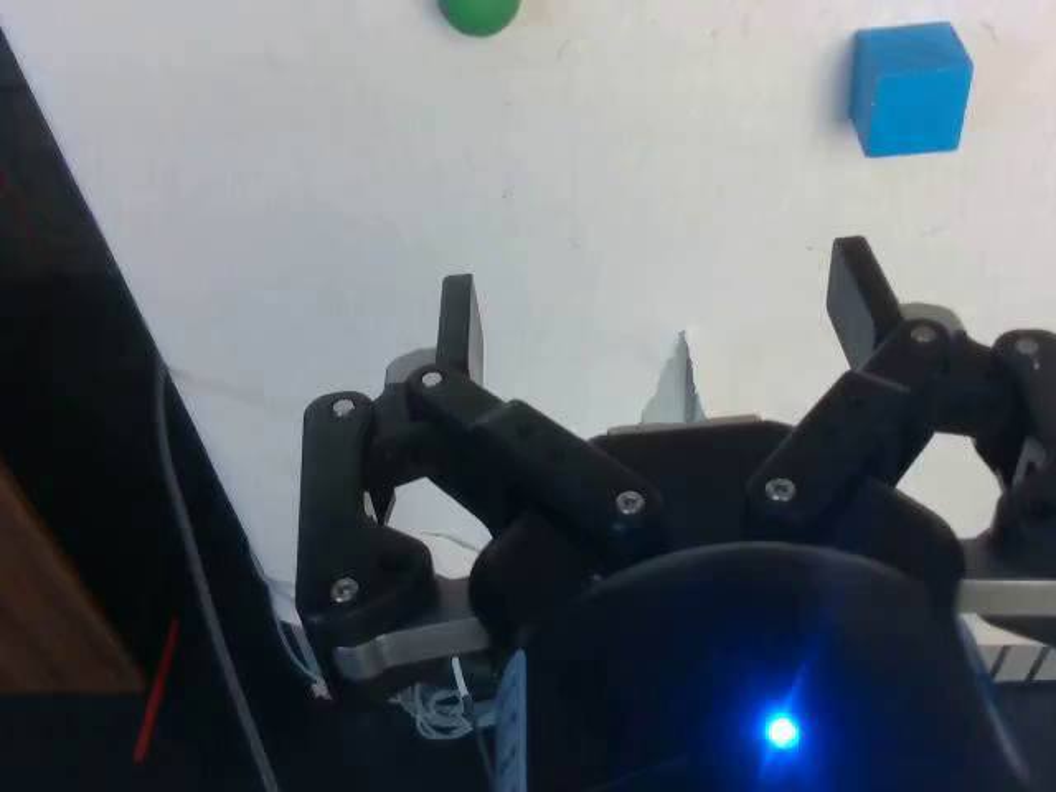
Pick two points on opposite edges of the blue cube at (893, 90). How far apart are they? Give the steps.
Actual span ≈ 6.8 cm
Edges: (847, 94), (970, 84)
Span in pixels = √((970 - 847)² + (94 - 84)²) = 123 px
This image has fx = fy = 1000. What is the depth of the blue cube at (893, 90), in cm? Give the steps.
Depth = focal length · actual span / span in pixels = 1000 · 6.8 / 123 = 55.3 cm
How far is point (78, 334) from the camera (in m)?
1.674
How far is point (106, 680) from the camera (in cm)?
115.7
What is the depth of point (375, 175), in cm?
61.3
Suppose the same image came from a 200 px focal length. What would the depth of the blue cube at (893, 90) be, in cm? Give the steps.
Depth = focal length · actual span / span in pixels = 200 · 6.8 / 123 = 11.1 cm
